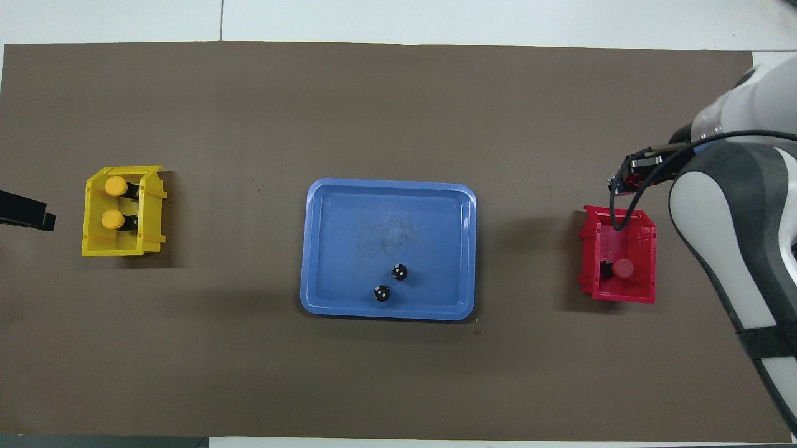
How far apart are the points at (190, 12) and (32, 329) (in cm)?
71.8
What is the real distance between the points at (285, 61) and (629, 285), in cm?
82.5
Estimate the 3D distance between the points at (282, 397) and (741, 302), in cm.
74.0
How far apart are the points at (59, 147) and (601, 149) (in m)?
1.118
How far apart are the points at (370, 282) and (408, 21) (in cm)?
55.7
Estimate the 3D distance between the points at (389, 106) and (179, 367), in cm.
66.0
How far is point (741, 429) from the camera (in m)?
0.812
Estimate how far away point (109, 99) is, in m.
0.885
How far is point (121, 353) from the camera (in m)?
0.827
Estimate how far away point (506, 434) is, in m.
0.811
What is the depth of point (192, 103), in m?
0.884
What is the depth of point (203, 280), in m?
0.841
